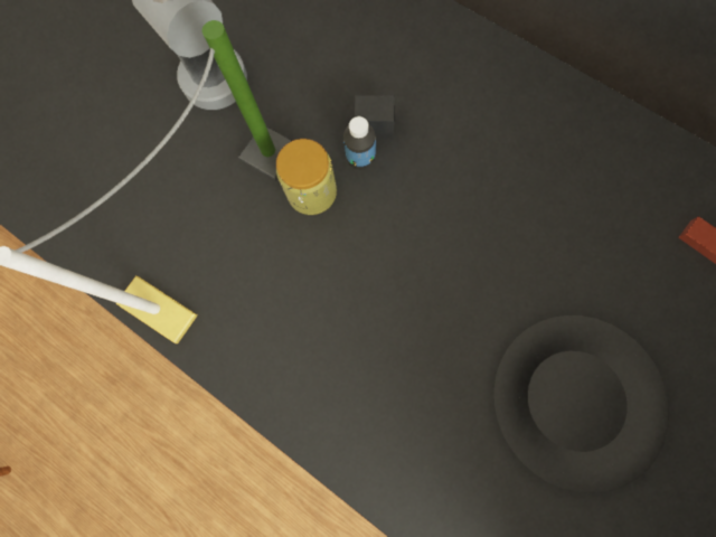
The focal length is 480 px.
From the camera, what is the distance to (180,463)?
158.9 centimetres

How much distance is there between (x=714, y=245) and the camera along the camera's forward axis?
0.79m

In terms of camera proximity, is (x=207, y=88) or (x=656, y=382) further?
(x=207, y=88)

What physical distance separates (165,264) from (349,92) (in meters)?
0.46

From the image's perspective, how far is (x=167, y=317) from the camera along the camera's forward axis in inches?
31.48

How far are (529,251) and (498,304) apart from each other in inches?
4.34

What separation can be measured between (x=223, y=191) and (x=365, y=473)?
0.54 metres

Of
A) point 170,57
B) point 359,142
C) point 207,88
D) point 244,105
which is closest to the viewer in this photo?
point 244,105

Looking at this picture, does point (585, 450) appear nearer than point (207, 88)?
Yes

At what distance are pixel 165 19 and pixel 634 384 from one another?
2.962 feet

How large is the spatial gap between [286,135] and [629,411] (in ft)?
2.43

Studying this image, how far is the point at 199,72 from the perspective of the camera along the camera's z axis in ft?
2.74

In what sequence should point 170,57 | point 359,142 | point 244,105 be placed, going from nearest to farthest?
point 244,105 → point 359,142 → point 170,57

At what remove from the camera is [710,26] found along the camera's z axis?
0.78 meters

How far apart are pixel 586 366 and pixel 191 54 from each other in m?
0.81

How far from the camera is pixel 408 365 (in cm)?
78.1

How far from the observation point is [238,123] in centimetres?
89.8

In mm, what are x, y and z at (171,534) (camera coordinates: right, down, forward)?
(-600, 856, 1539)

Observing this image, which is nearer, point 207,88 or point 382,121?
point 382,121

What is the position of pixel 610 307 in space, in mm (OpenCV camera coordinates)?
(418, 64, 791)

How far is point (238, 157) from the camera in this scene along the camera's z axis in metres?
0.87

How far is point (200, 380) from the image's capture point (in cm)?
78.7

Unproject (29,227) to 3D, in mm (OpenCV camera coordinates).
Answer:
(-594, -74, 863)
